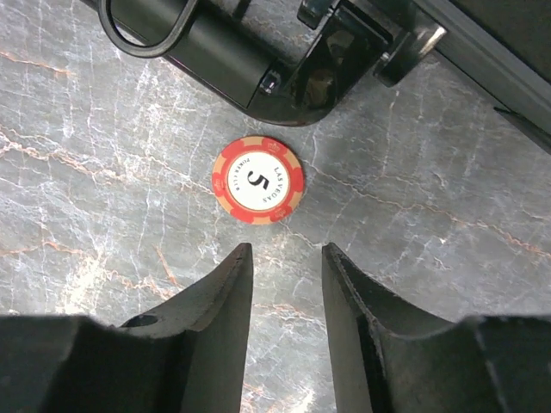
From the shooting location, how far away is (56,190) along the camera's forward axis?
0.575 ft

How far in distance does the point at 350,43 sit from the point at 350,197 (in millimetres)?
74

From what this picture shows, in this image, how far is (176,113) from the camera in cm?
15.7

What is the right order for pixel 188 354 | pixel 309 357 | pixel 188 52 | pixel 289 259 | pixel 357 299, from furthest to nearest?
pixel 309 357 → pixel 289 259 → pixel 188 52 → pixel 357 299 → pixel 188 354

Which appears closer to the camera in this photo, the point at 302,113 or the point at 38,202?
the point at 302,113

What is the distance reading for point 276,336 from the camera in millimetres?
194

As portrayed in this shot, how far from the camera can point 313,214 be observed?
0.548ft

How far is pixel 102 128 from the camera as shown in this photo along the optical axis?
0.16m

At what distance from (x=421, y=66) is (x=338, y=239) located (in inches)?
3.15

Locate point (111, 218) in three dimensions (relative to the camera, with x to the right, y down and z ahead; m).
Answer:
(-0.077, 0.006, 0.178)

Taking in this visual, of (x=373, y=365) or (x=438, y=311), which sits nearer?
(x=373, y=365)

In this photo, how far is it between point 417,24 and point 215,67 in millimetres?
67

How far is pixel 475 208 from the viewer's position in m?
0.16

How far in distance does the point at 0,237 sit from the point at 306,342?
0.16 metres

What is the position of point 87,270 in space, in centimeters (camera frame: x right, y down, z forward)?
(-9.4, 3.2, 19.0)

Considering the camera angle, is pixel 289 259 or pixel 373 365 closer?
pixel 373 365

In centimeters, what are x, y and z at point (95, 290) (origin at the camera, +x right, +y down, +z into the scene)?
(-9.2, 4.3, 19.4)

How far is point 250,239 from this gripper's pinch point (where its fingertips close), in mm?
30

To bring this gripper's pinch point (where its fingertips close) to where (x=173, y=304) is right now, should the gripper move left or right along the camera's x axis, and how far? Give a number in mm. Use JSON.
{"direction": "left", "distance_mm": 28}

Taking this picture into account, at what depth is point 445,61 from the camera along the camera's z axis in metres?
0.13

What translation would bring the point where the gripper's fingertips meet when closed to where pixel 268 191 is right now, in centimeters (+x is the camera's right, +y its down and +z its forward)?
(-0.8, -2.4, 1.3)

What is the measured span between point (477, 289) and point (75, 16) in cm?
20.9

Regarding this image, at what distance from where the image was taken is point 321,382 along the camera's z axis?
0.664 feet

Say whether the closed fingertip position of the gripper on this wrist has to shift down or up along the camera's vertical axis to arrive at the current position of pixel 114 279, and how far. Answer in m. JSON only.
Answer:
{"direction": "down", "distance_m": 0.019}

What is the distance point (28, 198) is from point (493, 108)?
0.21 meters

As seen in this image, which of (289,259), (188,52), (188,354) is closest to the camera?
(188,354)

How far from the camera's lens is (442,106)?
0.475 ft
